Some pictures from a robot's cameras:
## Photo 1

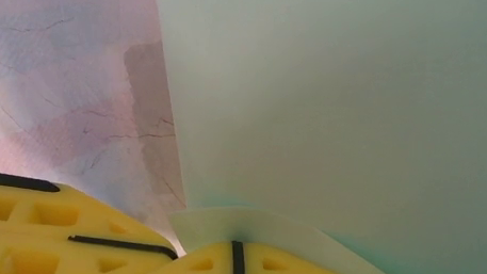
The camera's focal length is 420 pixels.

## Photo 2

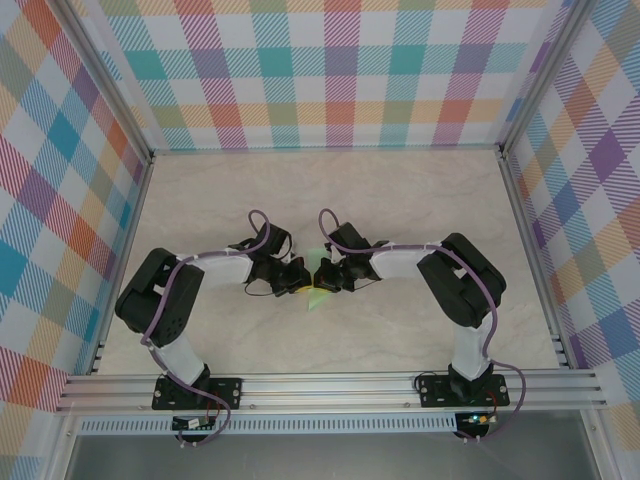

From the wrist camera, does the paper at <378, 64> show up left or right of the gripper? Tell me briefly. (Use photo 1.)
With respect to the fingers, the paper at <378, 64> is located on the right.
